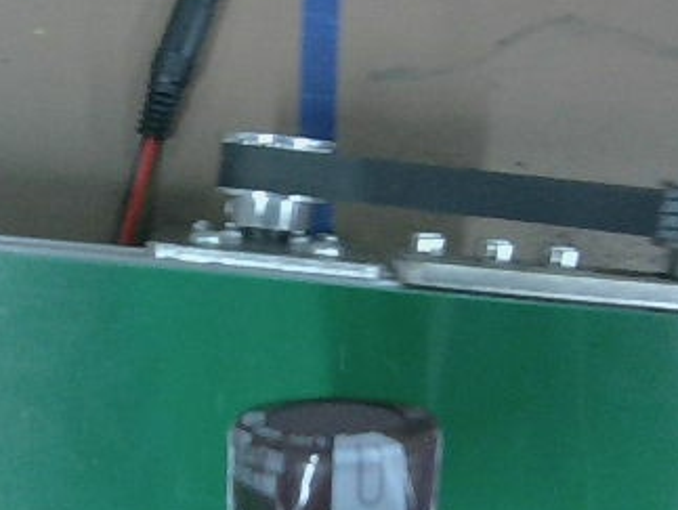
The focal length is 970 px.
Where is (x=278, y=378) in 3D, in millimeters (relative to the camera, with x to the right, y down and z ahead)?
(-12, 25, 196)

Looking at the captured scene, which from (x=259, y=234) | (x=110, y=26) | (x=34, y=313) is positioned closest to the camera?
(x=34, y=313)

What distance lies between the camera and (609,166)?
0.888 feet

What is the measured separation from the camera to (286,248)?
205mm

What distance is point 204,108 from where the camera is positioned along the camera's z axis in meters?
0.26

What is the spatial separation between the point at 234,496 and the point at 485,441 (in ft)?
0.25

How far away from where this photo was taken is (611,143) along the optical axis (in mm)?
270

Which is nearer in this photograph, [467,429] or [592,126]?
[467,429]

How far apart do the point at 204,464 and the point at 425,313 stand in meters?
0.06

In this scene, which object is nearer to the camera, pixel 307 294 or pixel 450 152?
pixel 307 294

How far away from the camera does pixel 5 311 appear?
0.19 meters

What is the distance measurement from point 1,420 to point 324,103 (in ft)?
0.39

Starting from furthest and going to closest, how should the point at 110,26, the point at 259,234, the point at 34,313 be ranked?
the point at 110,26 > the point at 259,234 > the point at 34,313

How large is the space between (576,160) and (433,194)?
7.6 centimetres

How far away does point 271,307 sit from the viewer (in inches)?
7.65

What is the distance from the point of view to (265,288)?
0.634 ft

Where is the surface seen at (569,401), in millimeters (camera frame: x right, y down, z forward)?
(48, 30, 204)

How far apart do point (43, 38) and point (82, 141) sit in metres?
0.03

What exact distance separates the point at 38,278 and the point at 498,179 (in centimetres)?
9.6

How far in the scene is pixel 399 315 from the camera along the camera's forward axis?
197 mm

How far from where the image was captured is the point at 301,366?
0.645ft

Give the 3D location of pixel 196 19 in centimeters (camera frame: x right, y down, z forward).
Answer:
(-3.6, -5.9, 24.4)

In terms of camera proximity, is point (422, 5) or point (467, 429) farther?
point (422, 5)
